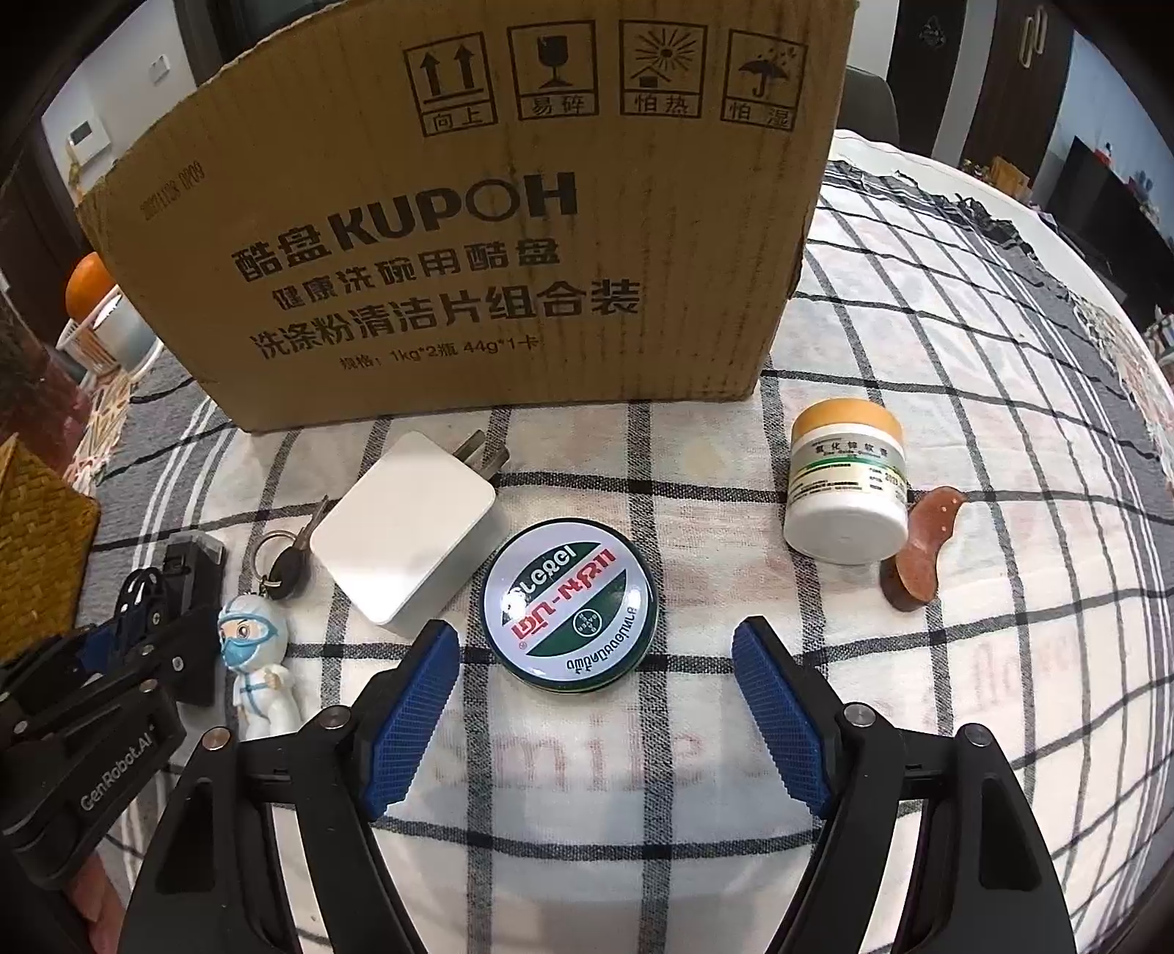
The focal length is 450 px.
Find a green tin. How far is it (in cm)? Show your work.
Location: (569, 605)
Endpoints: (564, 518), (573, 692)
Span in pixels = √((573 - 564)² + (692 - 518)²) = 174 px
True span ≈ 4.7 cm
Depth = focal length · true span / span in pixels = 450 · 4.7 / 174 = 12.2 cm
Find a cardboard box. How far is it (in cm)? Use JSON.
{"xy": [469, 220], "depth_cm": 9.0}
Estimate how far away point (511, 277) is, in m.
0.109
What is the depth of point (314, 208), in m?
0.078
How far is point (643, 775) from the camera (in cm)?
11.0
